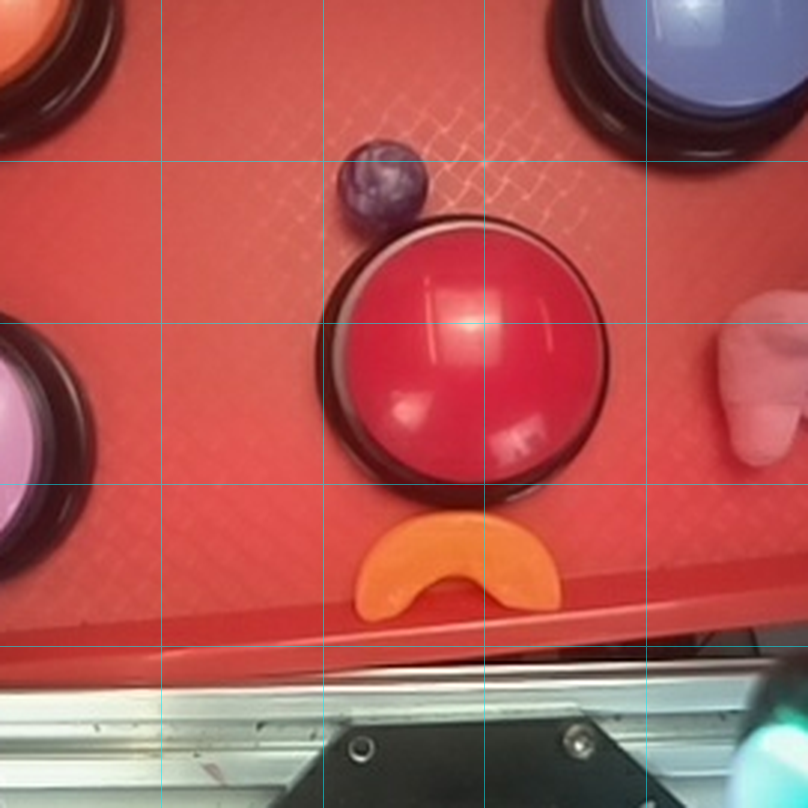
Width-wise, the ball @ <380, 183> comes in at 2.6 centimeters.
